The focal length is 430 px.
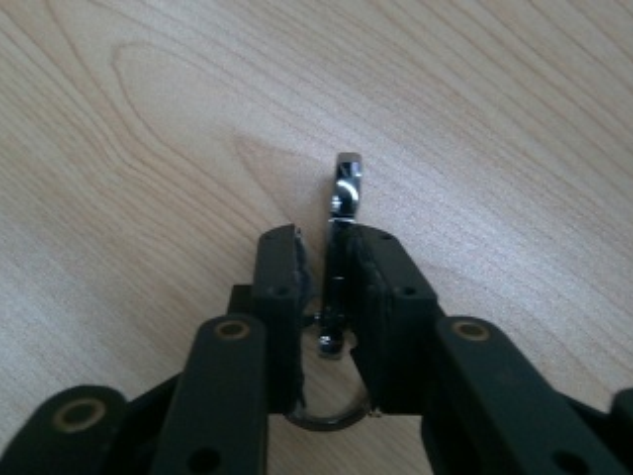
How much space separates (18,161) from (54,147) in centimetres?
1.0

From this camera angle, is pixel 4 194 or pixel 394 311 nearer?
pixel 394 311

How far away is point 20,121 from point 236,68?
0.060 meters

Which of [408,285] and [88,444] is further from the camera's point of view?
[408,285]

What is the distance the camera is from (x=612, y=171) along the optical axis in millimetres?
124

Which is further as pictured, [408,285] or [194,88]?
[194,88]

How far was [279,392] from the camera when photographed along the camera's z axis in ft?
0.239

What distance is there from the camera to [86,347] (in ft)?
0.348

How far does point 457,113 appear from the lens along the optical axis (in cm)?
12.1

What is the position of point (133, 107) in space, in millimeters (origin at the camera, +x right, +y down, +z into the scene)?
(-50, -35, 113)

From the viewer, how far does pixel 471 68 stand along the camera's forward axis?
12.3 cm

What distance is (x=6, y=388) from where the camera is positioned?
0.103 meters

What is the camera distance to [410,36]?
12.2cm

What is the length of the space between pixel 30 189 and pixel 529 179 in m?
0.134

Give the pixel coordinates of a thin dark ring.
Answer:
(327, 416)

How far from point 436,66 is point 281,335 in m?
0.091

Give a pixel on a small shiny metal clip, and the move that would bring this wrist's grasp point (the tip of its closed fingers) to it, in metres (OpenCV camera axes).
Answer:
(343,212), offset (0.005, -0.012, -0.015)

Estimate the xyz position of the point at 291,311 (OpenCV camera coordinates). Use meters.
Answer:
(-0.004, 0.012, 0.071)

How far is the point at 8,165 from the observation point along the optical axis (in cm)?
10.9
